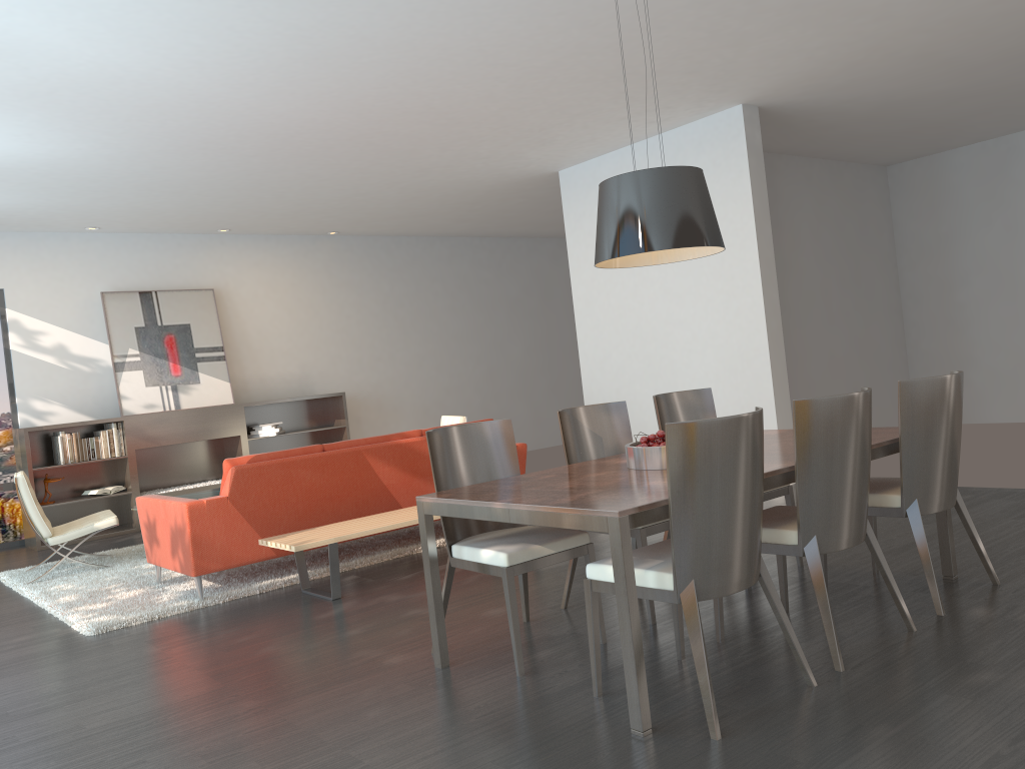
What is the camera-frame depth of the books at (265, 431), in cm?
1002.9
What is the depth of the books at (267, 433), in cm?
1002.9
